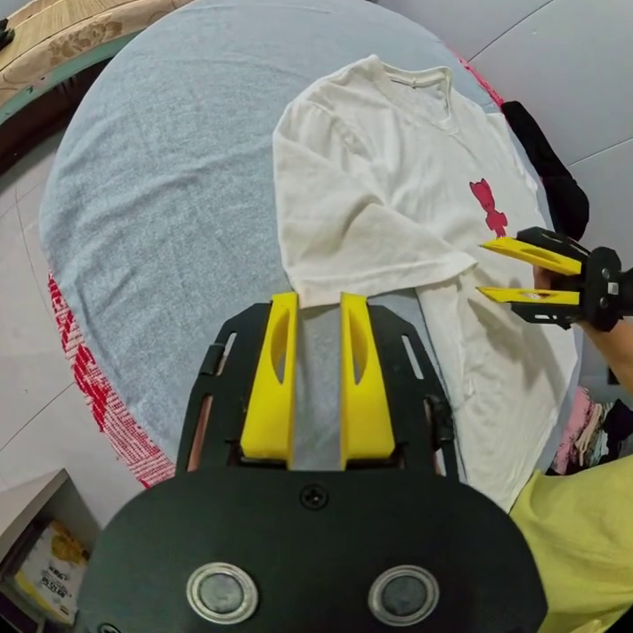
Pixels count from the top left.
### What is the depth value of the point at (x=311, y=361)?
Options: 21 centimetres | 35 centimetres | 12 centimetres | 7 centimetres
21 centimetres

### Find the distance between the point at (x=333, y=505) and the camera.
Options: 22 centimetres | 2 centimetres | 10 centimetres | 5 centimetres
5 centimetres

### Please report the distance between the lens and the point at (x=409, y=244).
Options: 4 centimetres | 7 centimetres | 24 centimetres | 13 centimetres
24 centimetres

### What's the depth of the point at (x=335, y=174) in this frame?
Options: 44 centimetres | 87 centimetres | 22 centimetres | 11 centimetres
22 centimetres

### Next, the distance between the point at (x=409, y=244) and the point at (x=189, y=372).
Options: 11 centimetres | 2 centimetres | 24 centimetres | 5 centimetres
24 centimetres

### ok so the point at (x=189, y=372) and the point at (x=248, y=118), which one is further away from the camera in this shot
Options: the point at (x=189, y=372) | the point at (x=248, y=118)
the point at (x=248, y=118)

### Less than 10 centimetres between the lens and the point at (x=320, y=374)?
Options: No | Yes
No

